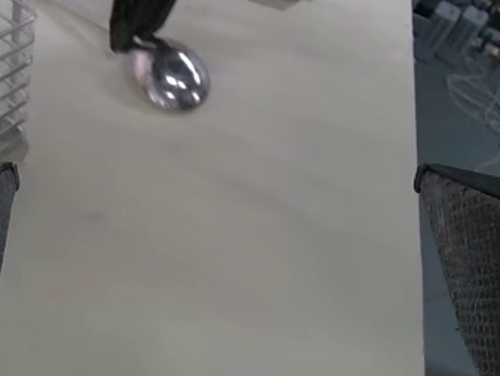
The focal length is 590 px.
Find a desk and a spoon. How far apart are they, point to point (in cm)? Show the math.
Desk: at (254, 229), depth ≈ 28.1 cm
Spoon: at (174, 78), depth ≈ 33.4 cm
Difference in the image plane ≈ 8.7 cm
Depth difference = 33.4 − 28.1 = 5.3 cm
Straight-line distance = √(difference in the image plane² + depth difference²) = √(8.7² + 5.3²) = 10.2 cm
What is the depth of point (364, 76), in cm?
40.6
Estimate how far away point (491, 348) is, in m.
0.081
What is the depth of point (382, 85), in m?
0.405
